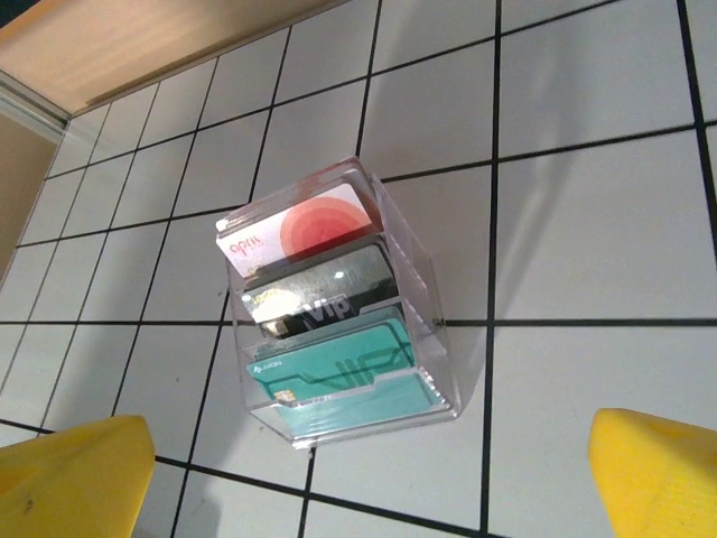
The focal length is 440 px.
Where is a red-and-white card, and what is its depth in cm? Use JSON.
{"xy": [297, 233], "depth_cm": 23.2}
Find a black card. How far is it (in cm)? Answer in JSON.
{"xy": [324, 293], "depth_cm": 23.0}
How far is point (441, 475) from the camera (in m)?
0.22
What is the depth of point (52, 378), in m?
0.42
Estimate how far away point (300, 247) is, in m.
0.24
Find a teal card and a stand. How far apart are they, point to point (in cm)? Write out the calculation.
Teal card: at (336, 365), depth ~ 22.2 cm
Stand: at (437, 336), depth ~ 22.9 cm
Gap across the image ~ 5.4 cm
Depth gap = 22.9 - 22.2 = 0.7 cm
Distance = sqrt(gap across the image**2 + depth gap**2) = sqrt(5.4**2 + 0.7**2) = 5.4 cm
